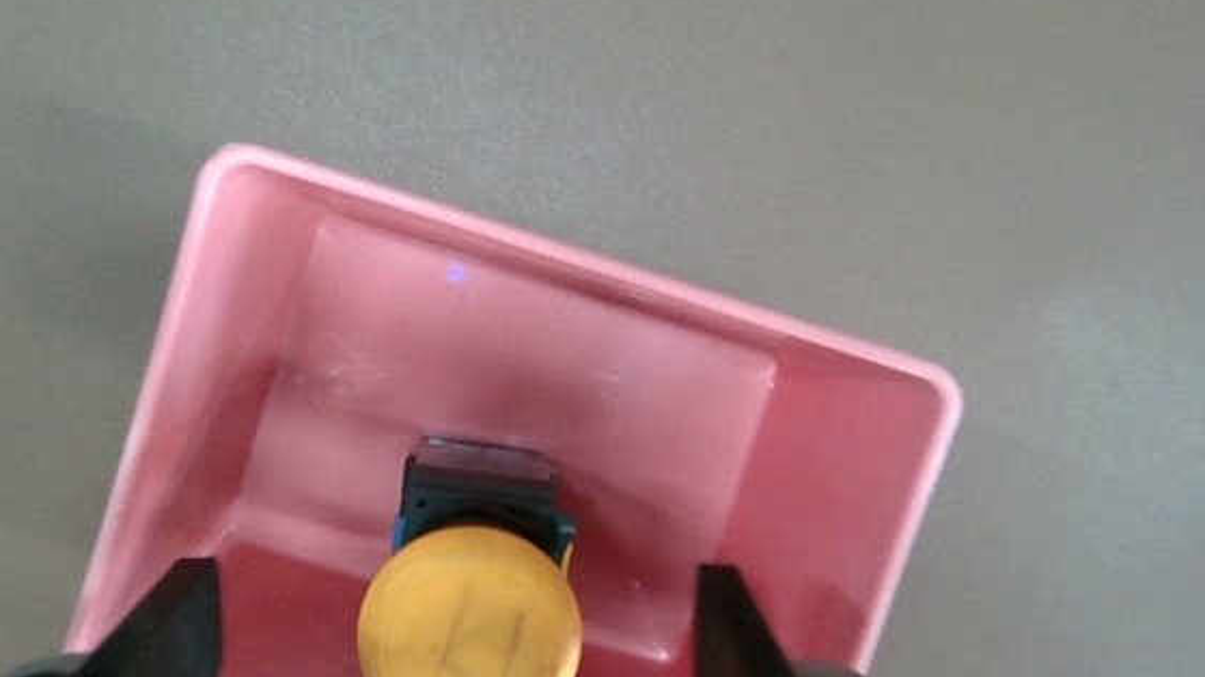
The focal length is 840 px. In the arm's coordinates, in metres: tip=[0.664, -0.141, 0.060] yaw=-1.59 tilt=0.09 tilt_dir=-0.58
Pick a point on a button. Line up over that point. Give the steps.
Button: at (466, 637)
Going straight down, the gripper lands at: (465, 587)
Gap right in the picture: about 0.000 m
Gap up in the picture: about -0.001 m
Picture right, in the arm's axes = (cos(yaw), sin(yaw)) = (cos(-1.59), sin(-1.59)) = (-0.019, -1.000)
Picture up, in the arm's axes = (-sin(yaw), cos(yaw)) = (1.000, -0.019)
Move = gap right * picture right + gap up * picture up = 0.000 * (-0.019, -1.000) + (-0.001) * (1.000, -0.019) = (-0.001, 0.000) m
New position = tip + move = (0.664, -0.141) + (-0.001, 0.000) = (0.663, -0.141) m
Distance to move = sqrt((-0.001)^2 + 0.000^2) = 0.001 m
Lined up already (within 0.02 m)? 0.001 < 0.02, so yes
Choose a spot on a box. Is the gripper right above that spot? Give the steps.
Box: at (535, 346)
Going straight down, the gripper lands at: (465, 587)
Gap right in the picture: about 0.018 m
Gap up in the picture: about 0.039 m
Picture right, in the arm's axes = (cos(yaw), sin(yaw)) = (cos(-1.59), sin(-1.59)) = (-0.019, -1.000)
Picture up, in the arm's axes = (-sin(yaw), cos(yaw)) = (1.000, -0.019)
Move = gap right * picture right + gap up * picture up = 0.018 * (-0.019, -1.000) + 0.039 * (1.000, -0.019) = (0.039, -0.019) m
New position = tip + move = (0.664, -0.141) + (0.039, -0.019) = (0.703, -0.160) m
Distance to move = sqrt(0.039^2 + (-0.019)^2) = 0.043 m
Lined up (within 0.02 m)? 0.043 >= 0.02, so no
